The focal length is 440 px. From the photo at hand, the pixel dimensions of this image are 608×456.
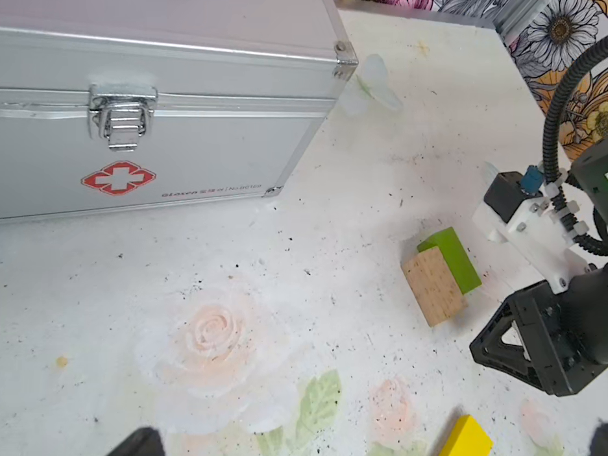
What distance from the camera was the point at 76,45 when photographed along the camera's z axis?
20.6 cm

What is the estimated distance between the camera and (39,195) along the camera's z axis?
0.298m

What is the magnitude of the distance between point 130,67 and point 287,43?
79 mm

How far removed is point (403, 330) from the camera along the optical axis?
0.385 metres

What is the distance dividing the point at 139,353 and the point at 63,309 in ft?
0.171

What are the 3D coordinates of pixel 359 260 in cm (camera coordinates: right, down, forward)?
(5.4, 2.7, 40.0)

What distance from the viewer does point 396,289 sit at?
401 millimetres

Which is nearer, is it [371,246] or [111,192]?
[111,192]

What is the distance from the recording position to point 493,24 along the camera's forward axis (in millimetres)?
701

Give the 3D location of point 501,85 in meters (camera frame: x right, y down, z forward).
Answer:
(0.303, -0.205, 0.618)

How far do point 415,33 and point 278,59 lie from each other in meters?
0.416

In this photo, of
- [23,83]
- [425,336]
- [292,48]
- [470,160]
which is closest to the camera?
[23,83]

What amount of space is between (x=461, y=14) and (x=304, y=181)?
48.7 cm

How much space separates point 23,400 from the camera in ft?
0.932

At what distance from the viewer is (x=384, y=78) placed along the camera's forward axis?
52.0cm

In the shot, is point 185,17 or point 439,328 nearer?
point 185,17

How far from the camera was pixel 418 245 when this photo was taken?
0.425 meters

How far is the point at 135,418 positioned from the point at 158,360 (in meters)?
0.034

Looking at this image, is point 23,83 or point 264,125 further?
point 264,125

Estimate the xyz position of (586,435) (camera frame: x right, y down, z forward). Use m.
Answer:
(0.285, 0.197, 0.408)

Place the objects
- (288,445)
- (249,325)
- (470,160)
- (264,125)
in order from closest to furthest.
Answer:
(264,125), (288,445), (249,325), (470,160)

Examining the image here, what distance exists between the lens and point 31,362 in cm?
29.3

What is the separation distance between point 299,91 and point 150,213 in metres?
0.152
